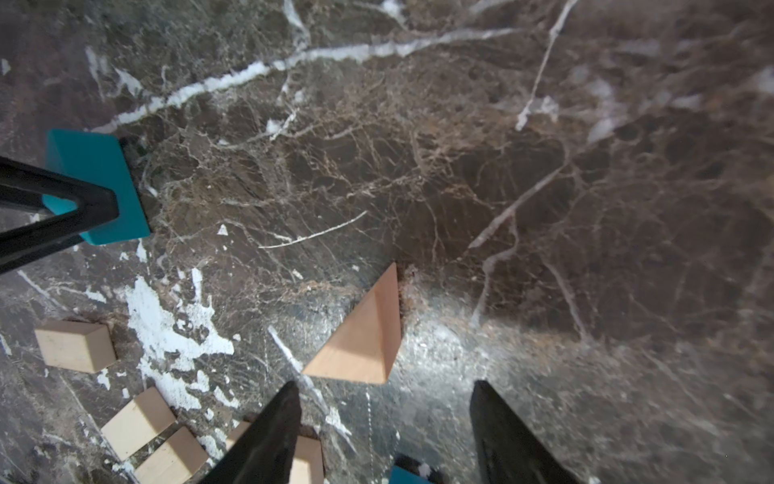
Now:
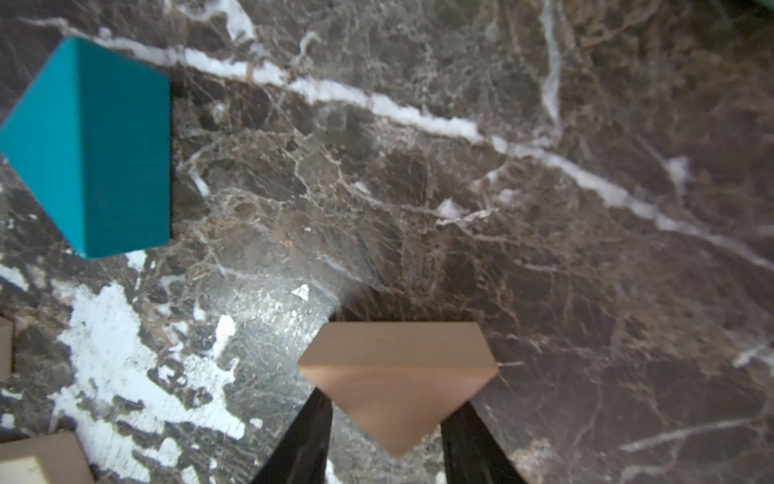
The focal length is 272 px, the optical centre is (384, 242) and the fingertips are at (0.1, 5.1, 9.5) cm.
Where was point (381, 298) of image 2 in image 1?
[264, 210]
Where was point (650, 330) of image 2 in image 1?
[438, 137]
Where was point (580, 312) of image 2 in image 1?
[384, 151]
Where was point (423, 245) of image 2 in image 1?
[270, 159]
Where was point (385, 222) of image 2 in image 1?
[244, 157]
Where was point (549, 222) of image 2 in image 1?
[332, 97]
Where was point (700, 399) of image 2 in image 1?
[507, 173]
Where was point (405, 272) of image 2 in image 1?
[268, 184]
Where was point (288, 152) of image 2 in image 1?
[181, 144]
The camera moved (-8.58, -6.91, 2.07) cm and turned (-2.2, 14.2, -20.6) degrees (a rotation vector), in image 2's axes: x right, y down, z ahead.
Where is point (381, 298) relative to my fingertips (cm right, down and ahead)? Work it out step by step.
Match in image 1: (264, 210)
Lens distortion: small
Corrected for the turn = (264, 210) rotated by (2.2, -14.2, 20.6) degrees = (197, 134)
Disparity in x = 197 - 381 = -184 px
Pixels from centre = 197 - 384 = -187 px
Depth = (focal length × move right - pixels from centre × move ahead) / disparity = (272 × (-8.58) - (-187) × 2.07) / (-184) = (-2333.76 - (-387.09)) / (-184) = -1946.67 / (-184) = 10.6 cm
Right of the camera ≈ -0.1 cm
Down from the camera ≈ 2.0 cm
Offset = (right, down, depth) - fingertips = (-0.1, 2.0, 10.6) - (0.1, 5.1, 9.5) = (-0.2, -3.1, 1.1) cm
Between the fingers? no
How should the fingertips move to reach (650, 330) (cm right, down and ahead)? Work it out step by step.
Match in image 1: (438, 137)
Lens distortion: small
Corrected for the turn = (438, 137) rotated by (2.2, -14.2, 20.6) degrees = (406, 142)
Disparity in x = 406 - 650 = -244 px
Pixels from centre = 406 - 384 = 22 px
Depth = (focal length × move right - pixels from centre × move ahead) / disparity = (272 × (-8.58) - 22 × 2.07) / (-244) = (-2333.76 - 45.54) / (-244) = -2379.3 / (-244) = 9.8 cm
Right of the camera ≈ 9.6 cm
Down from the camera ≈ 3.0 cm
Offset = (right, down, depth) - fingertips = (9.6, 3.0, 9.8) - (0.1, 5.1, 9.5) = (9.5, -2.1, 0.3) cm
Between the fingers? no
